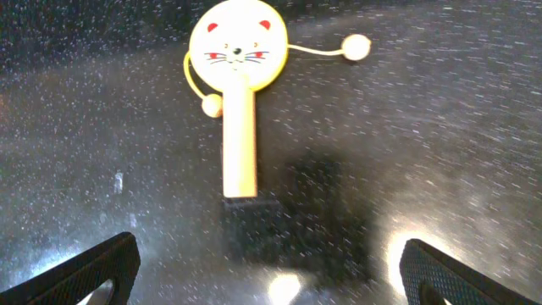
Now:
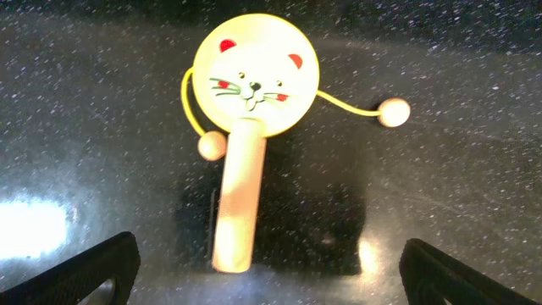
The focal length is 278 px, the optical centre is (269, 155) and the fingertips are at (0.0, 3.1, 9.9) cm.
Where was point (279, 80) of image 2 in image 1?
[254, 42]
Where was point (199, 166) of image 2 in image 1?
[208, 127]
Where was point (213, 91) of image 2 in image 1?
[208, 62]
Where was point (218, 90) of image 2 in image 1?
[210, 60]
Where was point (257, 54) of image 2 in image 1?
[234, 28]
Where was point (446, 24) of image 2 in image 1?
out of view
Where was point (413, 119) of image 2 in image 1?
[377, 50]
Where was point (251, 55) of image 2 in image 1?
[230, 29]
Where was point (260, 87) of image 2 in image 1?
[241, 51]
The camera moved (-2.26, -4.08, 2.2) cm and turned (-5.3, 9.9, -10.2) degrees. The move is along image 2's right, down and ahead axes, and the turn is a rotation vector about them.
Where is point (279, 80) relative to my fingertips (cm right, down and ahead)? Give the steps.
Match in image 1: (254, 42)
Lens distortion: small
With the camera's turn undone = (254, 42) rotated by (5.3, -9.9, 10.2) degrees = (228, 3)
Disparity in y = 3 − 80 = -77 px
Pixels from centre = 3 − 155 = -152 px
Depth = (focal length × move down − pixels from centre × move ahead) ÷ disparity = (278 × (-4.08) − (-152) × 2.2) ÷ (-77) = (-1134.24 − (-334.4)) ÷ (-77) = -799.84 ÷ (-77) = 10.4 cm
Right of the camera = (x − centre x) × depth ÷ focal length = (279 − 269) × 10.4 ÷ 278 = 0.4 cm
Down from the camera = (y − centre y) × depth ÷ focal length = (80 − 155) × 10.4 ÷ 278 = -2.8 cm
From the fingertips = (right, down, depth) − fingertips = (0.4, -2.8, 10.4) − (0.0, 3.1, 9.9) = (0.4, -5.9, 0.5) cm
Would the fingertips close on that exact spot? no
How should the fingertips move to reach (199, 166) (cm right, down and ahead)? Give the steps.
Match in image 1: (208, 127)
Lens distortion: small
With the camera's turn undone = (208, 127) rotated by (5.3, -9.9, 10.2) degrees = (163, 83)
Disparity in y = 83 − 166 = -83 px
Pixels from centre = 83 − 155 = -72 px
Depth = (focal length × move down − pixels from centre × move ahead) ÷ disparity = (278 × (-4.08) − (-72) × 2.2) ÷ (-83) = (-1134.24 − (-158.4)) ÷ (-83) = -975.84 ÷ (-83) = 11.8 cm
Right of the camera = (x − centre x) × depth ÷ focal length = (199 − 269) × 11.8 ÷ 278 = -3.0 cm
Down from the camera = (y − centre y) × depth ÷ focal length = (166 − 155) × 11.8 ÷ 278 = 0.5 cm
From the fingertips = (right, down, depth) − fingertips = (-3.0, 0.5, 11.8) − (0.0, 3.1, 9.9) = (-3.0, -2.6, 1.9) cm
Would the fingertips close on that exact spot? no
